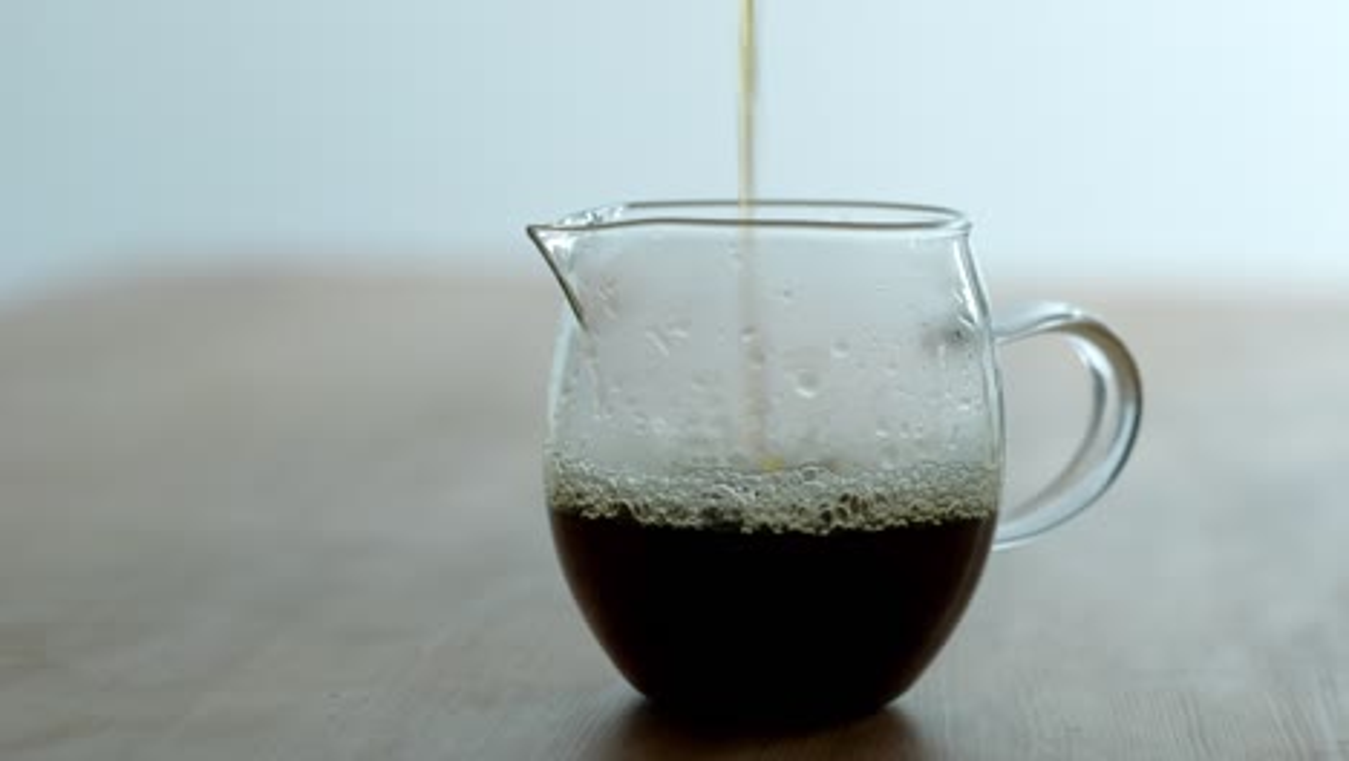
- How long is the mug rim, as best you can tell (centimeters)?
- It measures roughly 8.2 centimetres.
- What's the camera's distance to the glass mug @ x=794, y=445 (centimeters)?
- 58.8 centimetres from the camera.
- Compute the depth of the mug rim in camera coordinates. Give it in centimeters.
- Depth: 65.1 centimetres.
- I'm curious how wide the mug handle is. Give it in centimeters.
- 3.1 centimetres or so.
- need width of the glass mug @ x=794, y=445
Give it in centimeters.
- I'd put it at 10.4 centimetres.
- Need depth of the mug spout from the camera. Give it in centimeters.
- Maybe 60.7 centimetres.
